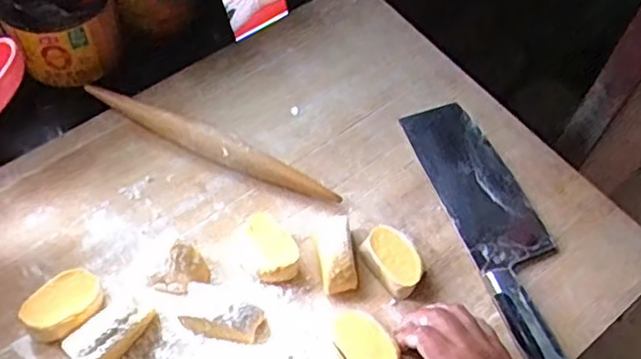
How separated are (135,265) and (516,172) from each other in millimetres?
346

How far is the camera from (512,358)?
488mm

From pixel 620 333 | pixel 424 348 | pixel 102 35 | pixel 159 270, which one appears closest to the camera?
pixel 424 348

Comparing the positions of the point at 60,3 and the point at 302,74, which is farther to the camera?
the point at 302,74

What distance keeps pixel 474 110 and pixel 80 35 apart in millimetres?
367

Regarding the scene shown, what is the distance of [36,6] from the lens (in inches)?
21.21

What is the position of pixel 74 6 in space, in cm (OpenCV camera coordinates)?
(-20.8, -14.7, 54.4)

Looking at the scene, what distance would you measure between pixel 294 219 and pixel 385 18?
24.8cm

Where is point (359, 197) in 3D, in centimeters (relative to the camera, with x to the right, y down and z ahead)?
(3.5, 1.6, 57.1)

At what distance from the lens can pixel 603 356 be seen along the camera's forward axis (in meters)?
1.35

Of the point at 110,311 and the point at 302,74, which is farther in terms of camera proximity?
the point at 302,74

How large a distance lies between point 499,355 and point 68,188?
38.8 centimetres

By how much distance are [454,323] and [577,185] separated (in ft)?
0.63

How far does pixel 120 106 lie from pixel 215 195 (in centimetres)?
12.1

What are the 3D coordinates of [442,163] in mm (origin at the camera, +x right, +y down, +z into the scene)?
(112, -15, 581)

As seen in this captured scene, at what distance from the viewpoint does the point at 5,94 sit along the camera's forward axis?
46.3 cm

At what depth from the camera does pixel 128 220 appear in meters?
0.55

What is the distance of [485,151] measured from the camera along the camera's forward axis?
1.938 ft

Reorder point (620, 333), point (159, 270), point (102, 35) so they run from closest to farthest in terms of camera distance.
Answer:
point (159, 270)
point (102, 35)
point (620, 333)

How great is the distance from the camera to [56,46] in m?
0.57

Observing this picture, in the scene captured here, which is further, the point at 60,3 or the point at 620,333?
the point at 620,333

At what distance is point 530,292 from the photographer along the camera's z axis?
53.4 centimetres

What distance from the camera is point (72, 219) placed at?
551 millimetres
